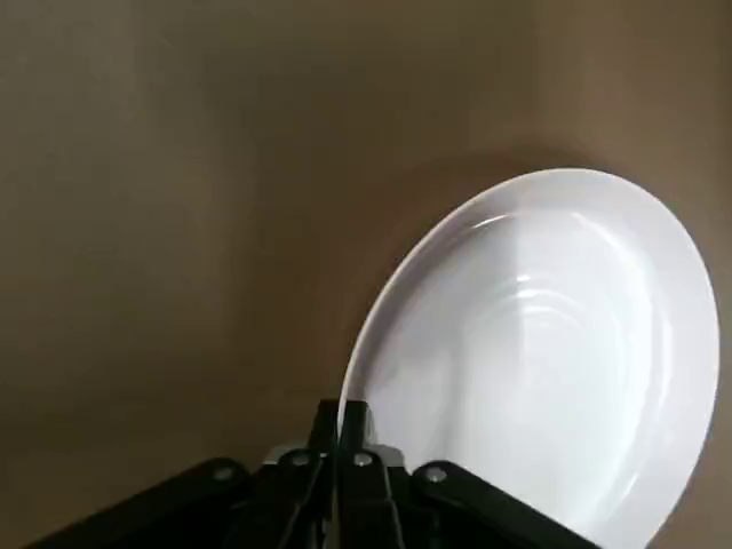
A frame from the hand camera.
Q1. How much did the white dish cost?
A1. I can't tell the dish's price from the photo.

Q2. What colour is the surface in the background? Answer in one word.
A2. Brown

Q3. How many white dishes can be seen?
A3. Just one

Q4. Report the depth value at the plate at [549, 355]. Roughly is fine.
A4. about 8 inches

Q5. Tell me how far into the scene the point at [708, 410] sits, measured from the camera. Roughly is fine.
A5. about 8 inches

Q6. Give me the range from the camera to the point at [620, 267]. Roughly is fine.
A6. about 8 inches

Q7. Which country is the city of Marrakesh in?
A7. Morocco

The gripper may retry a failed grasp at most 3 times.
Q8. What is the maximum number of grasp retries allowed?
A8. 3 retries

